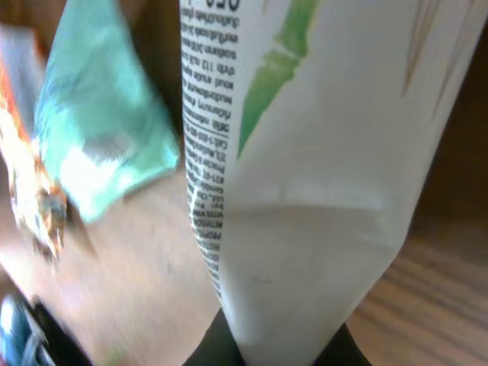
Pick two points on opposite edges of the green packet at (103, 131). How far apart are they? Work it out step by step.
Physical span ≈ 6.6 cm
Edge pixels: (56, 32), (130, 189)
Span in the image = √((130 − 56)² + (189 − 32)²) = 174 px
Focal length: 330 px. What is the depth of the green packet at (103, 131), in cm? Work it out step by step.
Distance from the camera = focal length × physical span / span in the image = 330 × 6.6 / 174 = 12.5 cm
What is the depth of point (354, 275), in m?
0.062
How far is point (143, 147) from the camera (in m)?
0.128
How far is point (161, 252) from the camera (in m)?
0.201
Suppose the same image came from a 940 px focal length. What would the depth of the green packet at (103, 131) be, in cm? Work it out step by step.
Distance from the camera = focal length × physical span / span in the image = 940 × 6.6 / 174 = 35.7 cm
